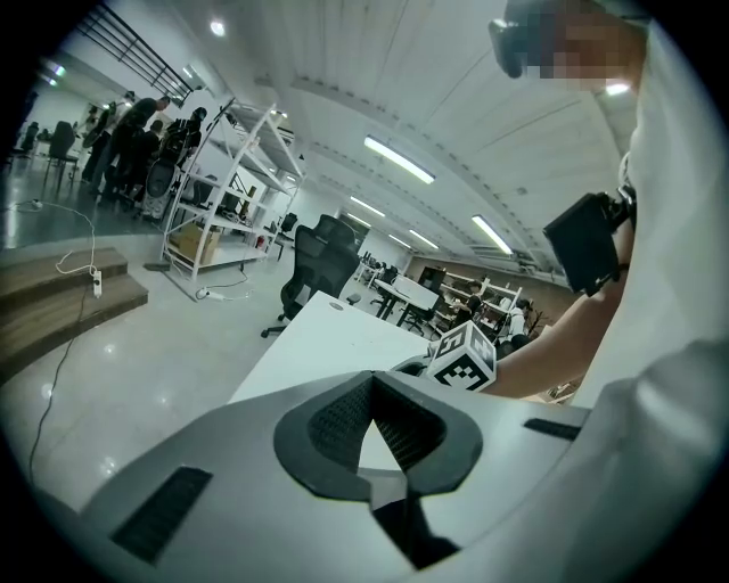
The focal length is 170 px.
**Which is the more distant of the spot at (411,185) and the spot at (239,358)?**
spot at (411,185)

**Which is the more distant of the spot at (440,159) and the spot at (368,187)?**
spot at (368,187)

**Which is the more distant of the spot at (336,261) and the spot at (220,237)?**
spot at (220,237)

**How far away from the viewer does the spot at (316,212) sit in feet? Just the number.**
17.5

